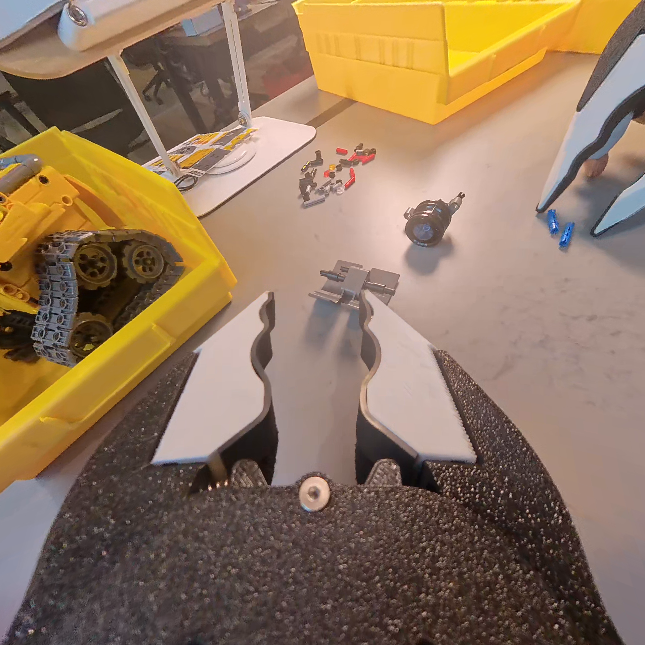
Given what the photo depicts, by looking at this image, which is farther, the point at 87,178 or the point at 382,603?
the point at 87,178

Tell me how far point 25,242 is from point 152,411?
0.190 m

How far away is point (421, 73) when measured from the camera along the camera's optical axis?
11.57 inches

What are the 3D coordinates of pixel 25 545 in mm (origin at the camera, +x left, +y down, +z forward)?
(183, 137, 166)

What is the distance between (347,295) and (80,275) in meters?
0.199

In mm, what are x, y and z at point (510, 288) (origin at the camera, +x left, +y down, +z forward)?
(-132, -24, 191)

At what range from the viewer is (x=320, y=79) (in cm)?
44.5

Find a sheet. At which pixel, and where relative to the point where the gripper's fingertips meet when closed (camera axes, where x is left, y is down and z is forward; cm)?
(209, 150), offset (16.7, -24.0, 24.8)

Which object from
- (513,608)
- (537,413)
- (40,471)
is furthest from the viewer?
(40,471)

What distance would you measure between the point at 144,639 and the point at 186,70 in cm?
225.3

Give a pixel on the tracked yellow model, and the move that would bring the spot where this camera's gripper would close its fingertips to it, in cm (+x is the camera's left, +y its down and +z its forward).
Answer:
(70, 265), offset (17.1, -2.4, 3.1)

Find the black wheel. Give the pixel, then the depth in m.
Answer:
(427,223), 0.208 m

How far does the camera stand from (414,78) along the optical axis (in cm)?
30.5

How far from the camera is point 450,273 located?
0.209m

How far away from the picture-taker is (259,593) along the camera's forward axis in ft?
0.133

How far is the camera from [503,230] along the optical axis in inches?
8.64

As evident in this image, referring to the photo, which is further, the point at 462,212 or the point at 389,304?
the point at 462,212

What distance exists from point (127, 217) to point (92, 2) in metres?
0.176

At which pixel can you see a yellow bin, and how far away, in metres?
(195,279), 0.188 metres

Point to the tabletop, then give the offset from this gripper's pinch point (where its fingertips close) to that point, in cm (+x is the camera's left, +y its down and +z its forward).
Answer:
(488, 349), offset (-10.6, 3.1, 1.9)

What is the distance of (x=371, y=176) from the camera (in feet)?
0.982

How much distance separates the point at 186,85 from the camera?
167.9cm
